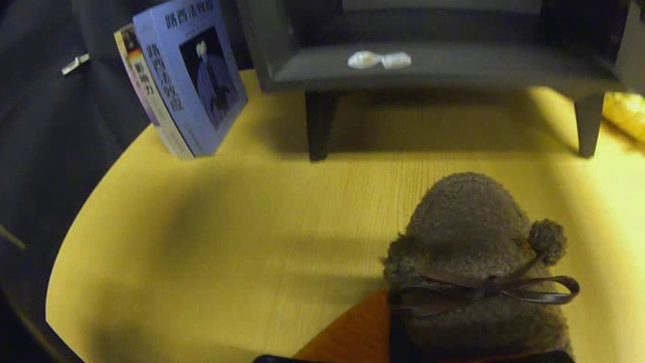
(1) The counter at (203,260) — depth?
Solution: 11.1 inches
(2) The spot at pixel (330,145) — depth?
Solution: 14.6 inches
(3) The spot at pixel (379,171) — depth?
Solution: 12.5 inches
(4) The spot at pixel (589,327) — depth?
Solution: 5.3 inches
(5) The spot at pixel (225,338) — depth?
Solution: 8.5 inches
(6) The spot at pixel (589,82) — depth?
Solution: 6.6 inches
